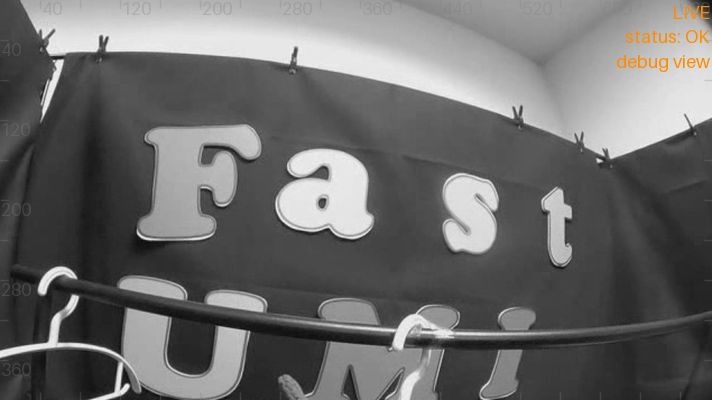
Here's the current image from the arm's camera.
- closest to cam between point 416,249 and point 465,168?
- point 416,249
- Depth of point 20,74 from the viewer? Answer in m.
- about 0.493 m
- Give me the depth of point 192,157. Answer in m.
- about 0.696 m
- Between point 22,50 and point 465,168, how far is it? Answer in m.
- about 1.150 m
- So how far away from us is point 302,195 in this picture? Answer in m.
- about 0.757 m
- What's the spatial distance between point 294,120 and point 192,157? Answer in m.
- about 0.260 m
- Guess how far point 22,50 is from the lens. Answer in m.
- about 0.476 m
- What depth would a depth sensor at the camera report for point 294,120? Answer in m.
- about 0.820 m
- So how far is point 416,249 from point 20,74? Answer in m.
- about 1.030 m
